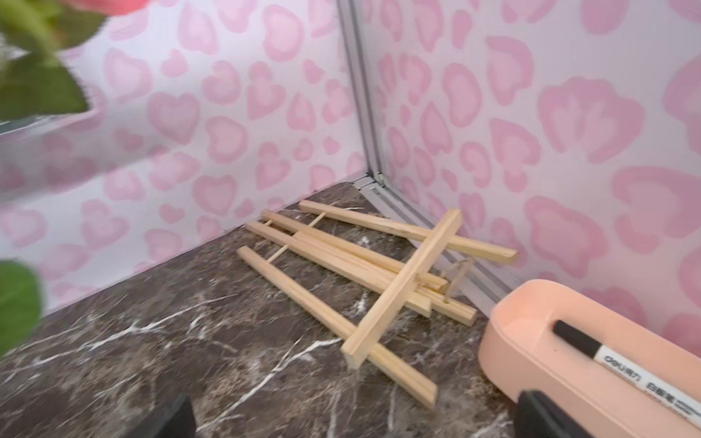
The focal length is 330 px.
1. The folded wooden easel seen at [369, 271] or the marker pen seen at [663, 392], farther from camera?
folded wooden easel
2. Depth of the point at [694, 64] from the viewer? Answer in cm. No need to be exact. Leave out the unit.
21
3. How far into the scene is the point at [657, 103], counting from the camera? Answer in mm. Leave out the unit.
233
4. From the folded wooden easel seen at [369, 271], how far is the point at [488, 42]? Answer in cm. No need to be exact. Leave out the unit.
26
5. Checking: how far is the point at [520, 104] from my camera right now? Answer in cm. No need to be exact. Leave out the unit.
33
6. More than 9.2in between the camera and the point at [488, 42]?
Yes
